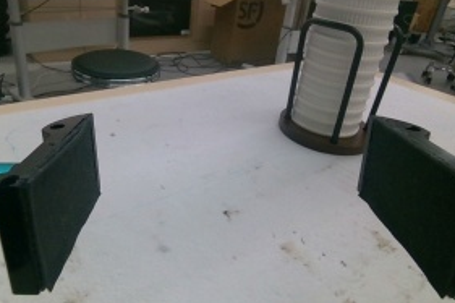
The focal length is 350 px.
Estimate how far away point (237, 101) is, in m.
0.477
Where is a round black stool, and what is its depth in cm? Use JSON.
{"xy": [107, 67], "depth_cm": 121.4}
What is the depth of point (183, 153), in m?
0.344
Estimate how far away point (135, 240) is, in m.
0.237
